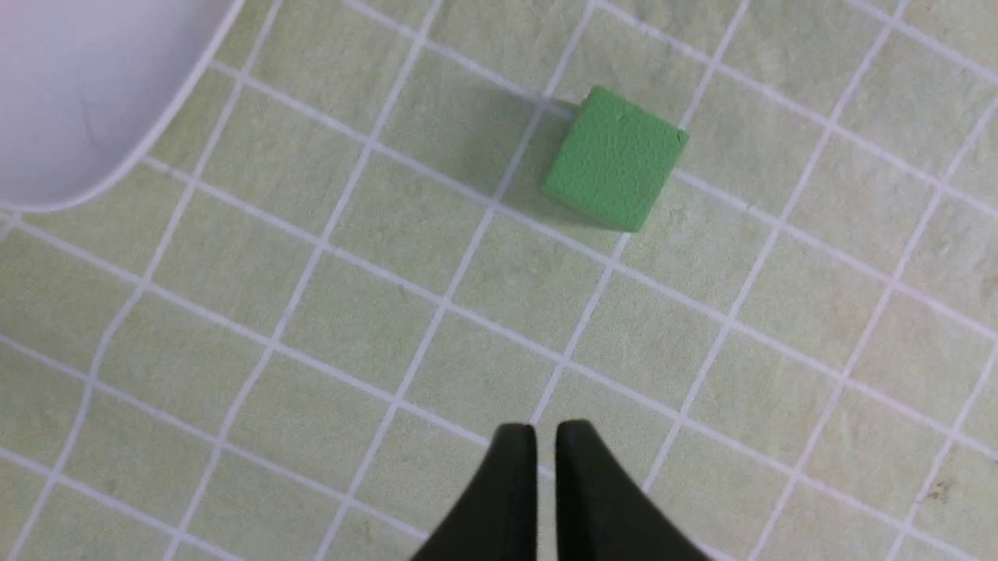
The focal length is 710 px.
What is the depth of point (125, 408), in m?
0.258
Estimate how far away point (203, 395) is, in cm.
25.9
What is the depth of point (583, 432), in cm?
11.0
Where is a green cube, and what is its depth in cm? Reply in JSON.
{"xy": [621, 149], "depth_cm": 22.4}
